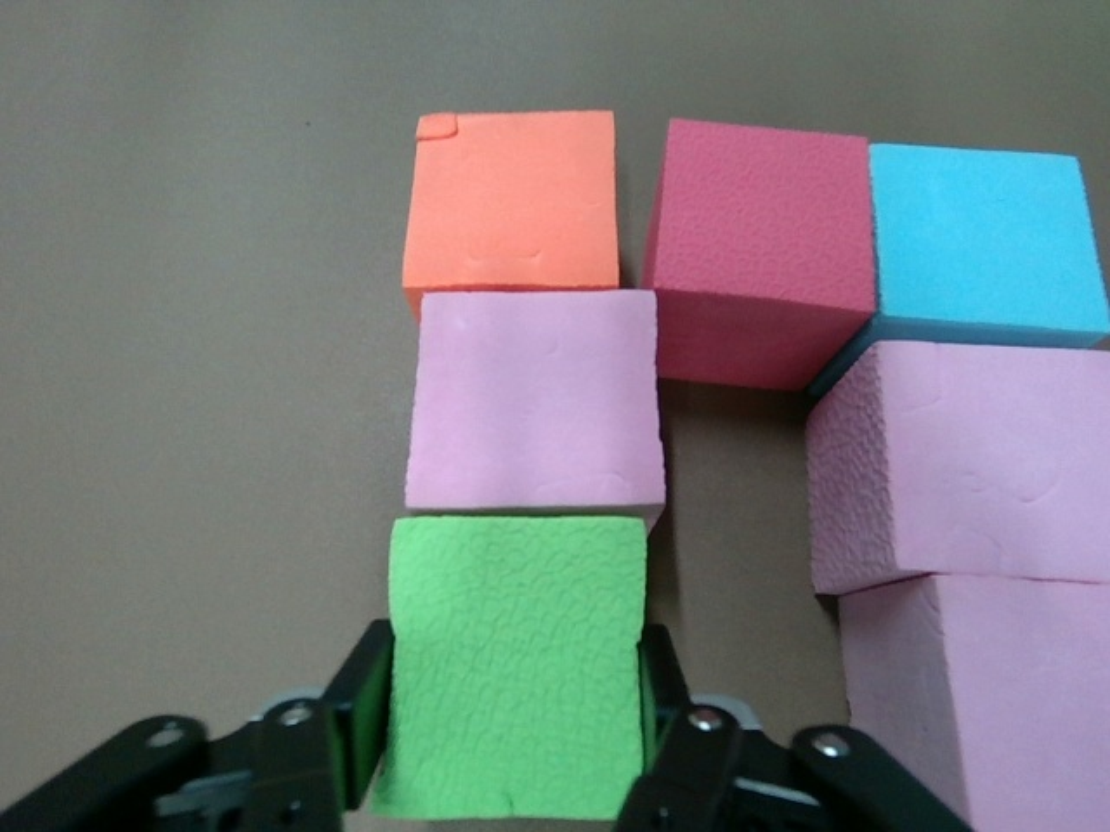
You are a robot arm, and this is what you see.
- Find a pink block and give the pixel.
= (533, 397)
